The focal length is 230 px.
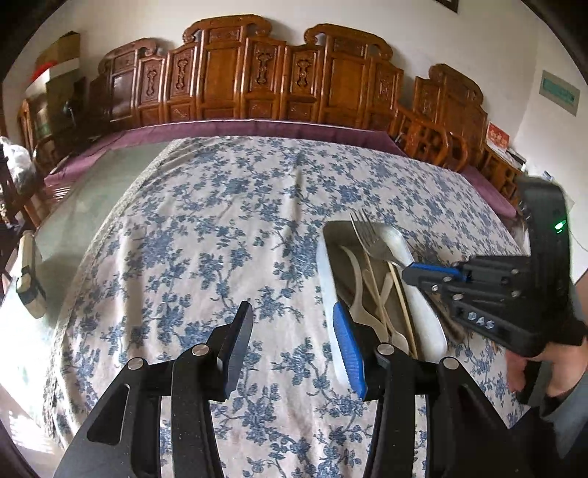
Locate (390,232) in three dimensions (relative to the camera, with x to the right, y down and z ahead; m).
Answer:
(0.143, -0.027, 0.311)

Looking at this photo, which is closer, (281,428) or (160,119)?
(281,428)

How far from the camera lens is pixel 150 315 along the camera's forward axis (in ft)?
0.765

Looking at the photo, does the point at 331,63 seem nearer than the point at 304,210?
No

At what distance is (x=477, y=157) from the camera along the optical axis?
3.851 ft

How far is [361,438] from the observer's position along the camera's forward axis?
16.7cm

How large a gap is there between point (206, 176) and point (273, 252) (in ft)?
0.844

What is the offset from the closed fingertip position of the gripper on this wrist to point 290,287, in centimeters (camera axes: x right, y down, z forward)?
(-0.4, 1.3, 15.6)

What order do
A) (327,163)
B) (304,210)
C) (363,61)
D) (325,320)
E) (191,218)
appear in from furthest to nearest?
(363,61), (327,163), (304,210), (191,218), (325,320)

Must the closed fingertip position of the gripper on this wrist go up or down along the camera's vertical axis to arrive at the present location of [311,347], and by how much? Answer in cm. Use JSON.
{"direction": "down", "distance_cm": 7.4}

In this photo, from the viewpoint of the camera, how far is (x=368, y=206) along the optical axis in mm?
427

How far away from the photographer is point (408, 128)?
97.7 centimetres

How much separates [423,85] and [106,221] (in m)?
1.652

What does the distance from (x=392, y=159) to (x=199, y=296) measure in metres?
0.661

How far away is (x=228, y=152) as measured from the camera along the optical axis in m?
0.528

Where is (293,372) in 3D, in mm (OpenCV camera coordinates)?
(0, 130, 216)

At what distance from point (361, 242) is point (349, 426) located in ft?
0.790

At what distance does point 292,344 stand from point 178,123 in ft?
4.272

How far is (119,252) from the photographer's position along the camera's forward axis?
0.282 m

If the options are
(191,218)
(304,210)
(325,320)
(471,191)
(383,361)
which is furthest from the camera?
(471,191)

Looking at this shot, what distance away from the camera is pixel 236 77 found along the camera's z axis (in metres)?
0.951

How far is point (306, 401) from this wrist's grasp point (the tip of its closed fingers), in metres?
0.137

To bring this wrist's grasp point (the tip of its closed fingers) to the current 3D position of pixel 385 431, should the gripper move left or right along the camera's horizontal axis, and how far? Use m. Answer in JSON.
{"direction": "right", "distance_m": 0.026}

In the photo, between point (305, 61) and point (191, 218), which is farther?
point (305, 61)

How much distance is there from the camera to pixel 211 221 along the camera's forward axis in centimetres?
34.9

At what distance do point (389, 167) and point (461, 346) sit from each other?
1.660ft

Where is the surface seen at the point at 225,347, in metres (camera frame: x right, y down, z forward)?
(-0.028, 0.040, 0.083)
